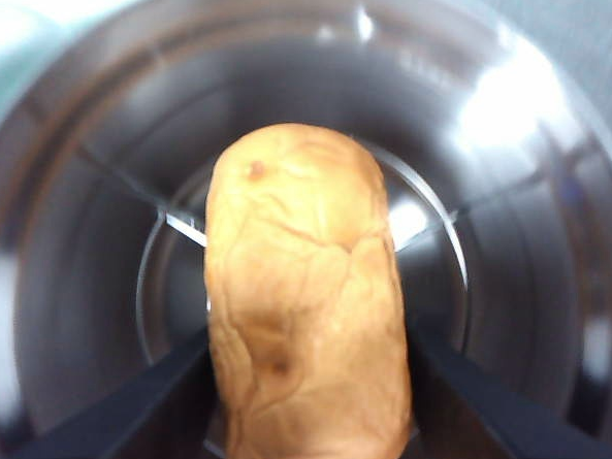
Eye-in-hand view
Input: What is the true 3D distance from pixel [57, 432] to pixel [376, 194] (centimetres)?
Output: ~7.7 cm
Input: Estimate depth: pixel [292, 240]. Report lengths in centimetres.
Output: ~9.8 cm
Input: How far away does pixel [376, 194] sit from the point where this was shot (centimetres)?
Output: ~11.0 cm
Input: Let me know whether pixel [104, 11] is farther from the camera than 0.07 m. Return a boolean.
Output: true
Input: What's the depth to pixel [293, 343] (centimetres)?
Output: ~9.6 cm
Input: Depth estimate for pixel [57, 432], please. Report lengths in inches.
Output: ~2.9 in
